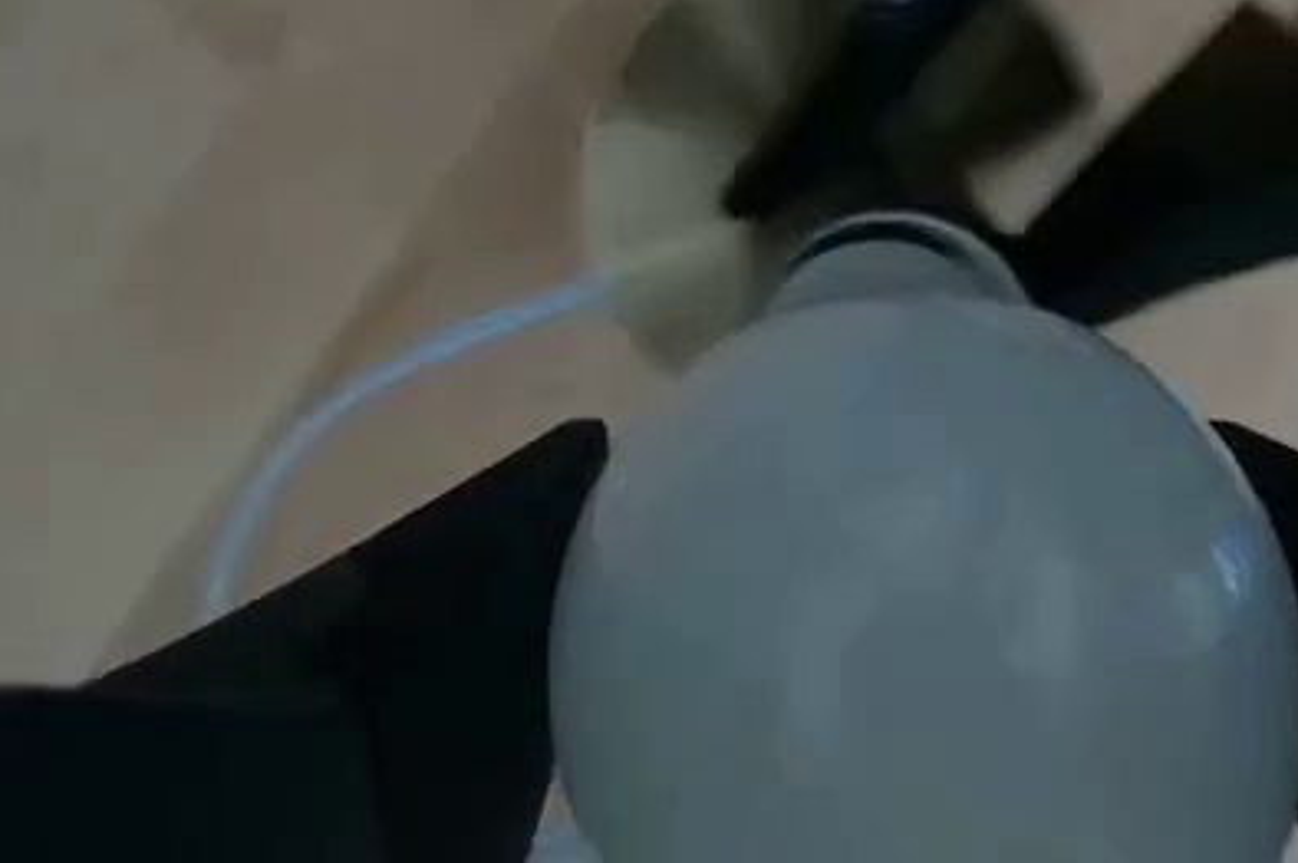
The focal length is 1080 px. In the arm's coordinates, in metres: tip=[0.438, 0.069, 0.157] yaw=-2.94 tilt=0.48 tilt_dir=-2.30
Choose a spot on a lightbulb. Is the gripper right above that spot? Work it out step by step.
Lightbulb: pixel (927, 568)
Spot straight below the gripper: (896, 458)
Error right in the picture ≈ -0.015 m (measured parallel to the ground, though from here the point appears right of the landing spot)
Error up in the picture ≈ 0.001 m
Picture right, in the arm's axes = (cos(yaw), sin(yaw)) = (cos(-2.94), sin(-2.94)) = (-0.980, -0.200)
Picture up, in the arm's axes = (-sin(yaw), cos(yaw)) = (0.200, -0.980)
Move = error right × picture right + error up × picture up = -0.015 × (-0.980, -0.200) + 0.001 × (0.200, -0.980) = (0.015, 0.002) m
Goal = tip + move = (0.438, 0.069) + (0.015, 0.002) = (0.453, 0.071) m
Length of the move = √(0.015² + 0.002²) = 0.015 m
Lined up (within 0.02 m)? 0.015 < 0.02, so yes
